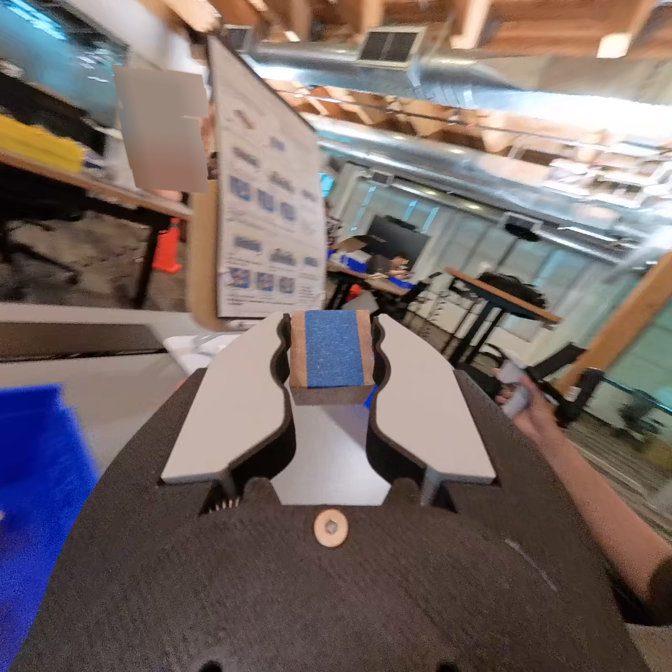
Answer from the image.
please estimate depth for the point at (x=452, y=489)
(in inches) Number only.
2.4
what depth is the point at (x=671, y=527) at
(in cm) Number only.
265.9
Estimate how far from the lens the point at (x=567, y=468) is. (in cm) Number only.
51.5
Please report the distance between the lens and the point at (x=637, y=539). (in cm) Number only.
45.5
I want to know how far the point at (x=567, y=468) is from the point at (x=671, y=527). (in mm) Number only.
3817
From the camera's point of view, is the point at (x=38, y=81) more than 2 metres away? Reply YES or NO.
YES
